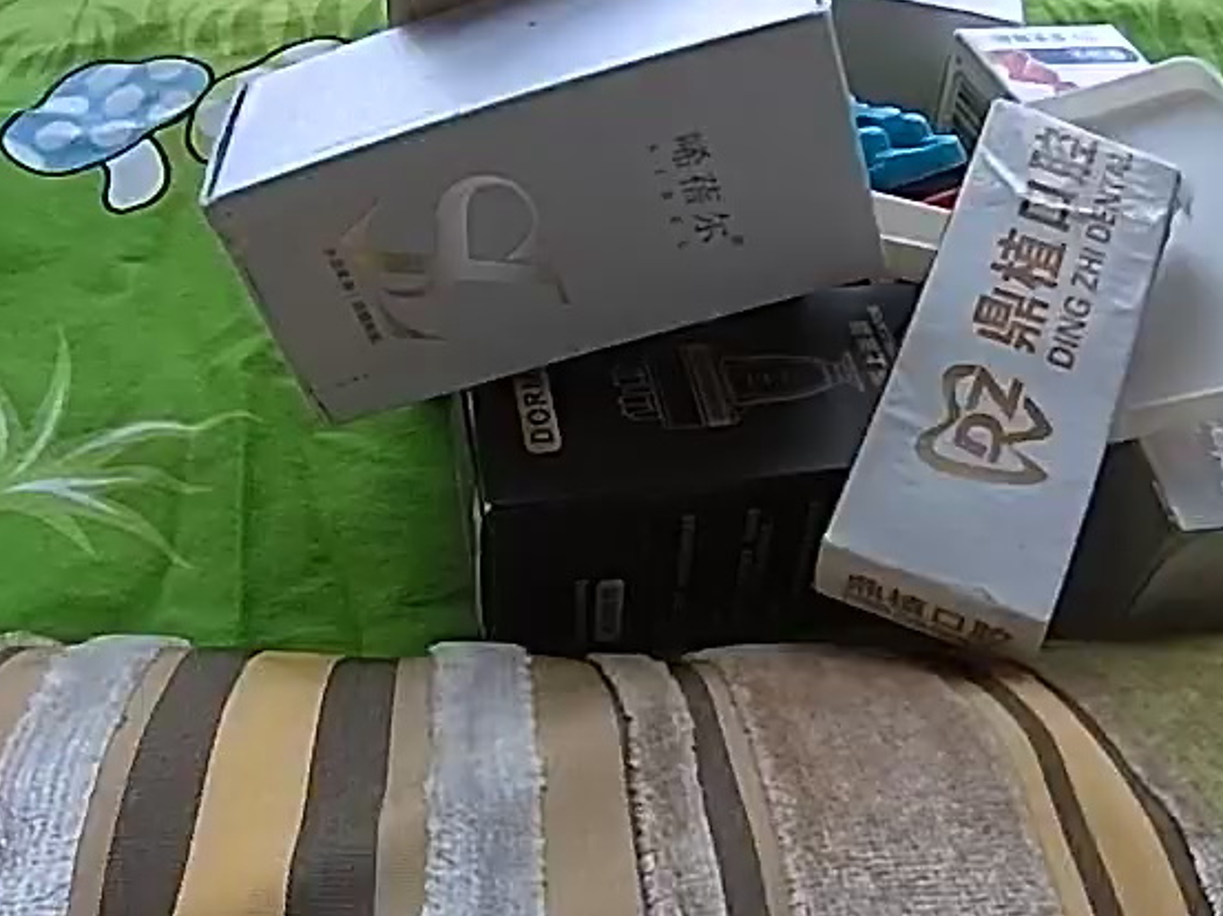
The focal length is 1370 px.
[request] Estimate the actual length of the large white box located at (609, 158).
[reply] It comes to about 3.2 inches.
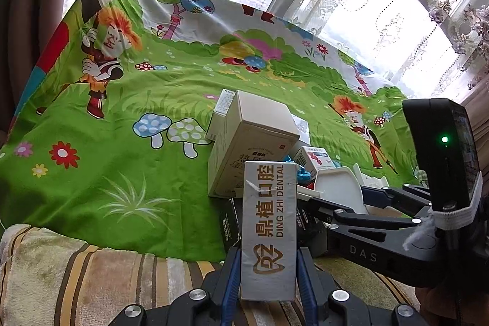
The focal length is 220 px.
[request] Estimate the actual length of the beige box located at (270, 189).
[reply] It comes to about 3.0 inches.
